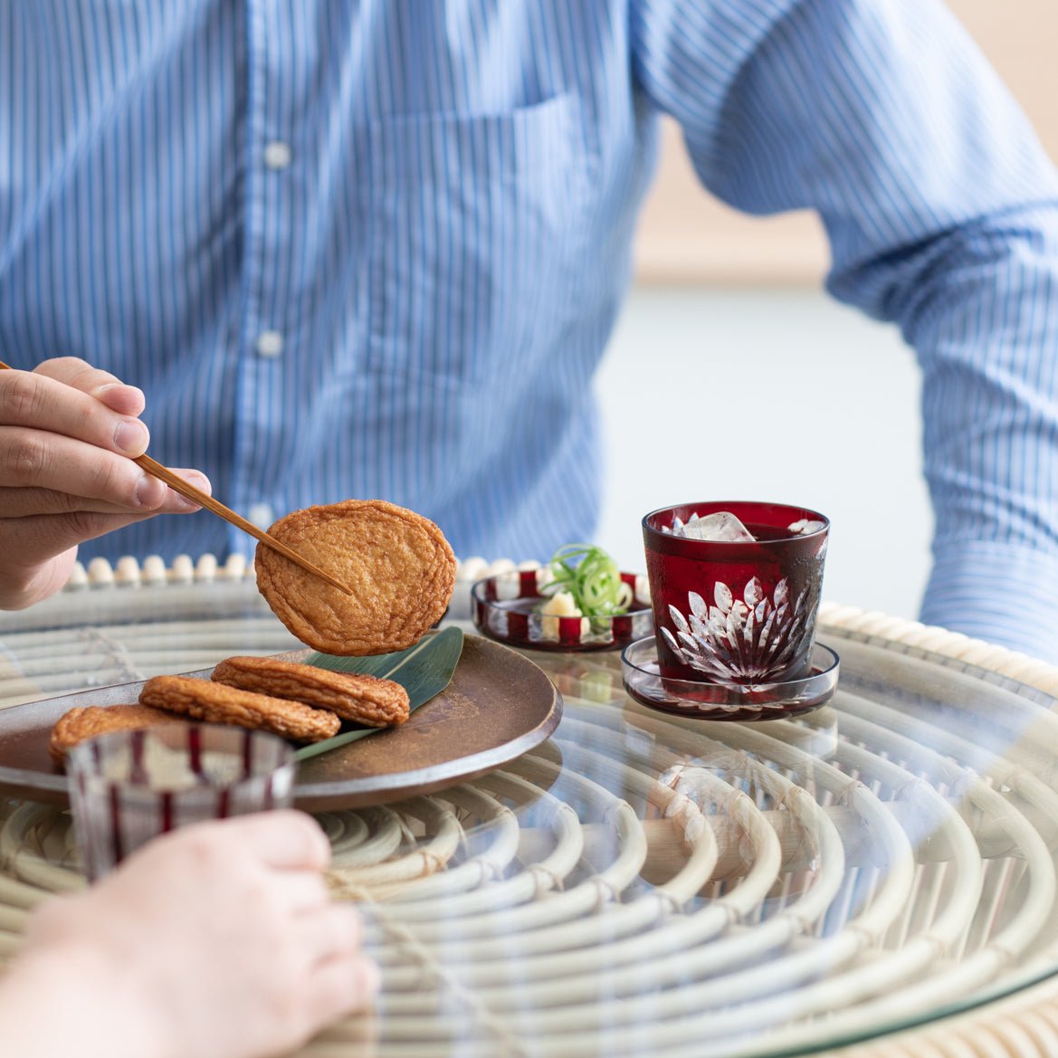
Need depth of the round fried fish cake seen at x=364, y=565 from the camera. Use a full sentence. Answer: Looking through the camera, the round fried fish cake seen at x=364, y=565 is about 89.3 cm away.
What's the range from the camera to the fried fish cake on plate seen at x=239, y=708? Use a full sentence. Answer: The fried fish cake on plate seen at x=239, y=708 is at a depth of 77.4 cm.
How far into the scene is the chopped green onion, counting from the camera? Use a full sentence. Answer: The chopped green onion is at a depth of 98.9 cm.
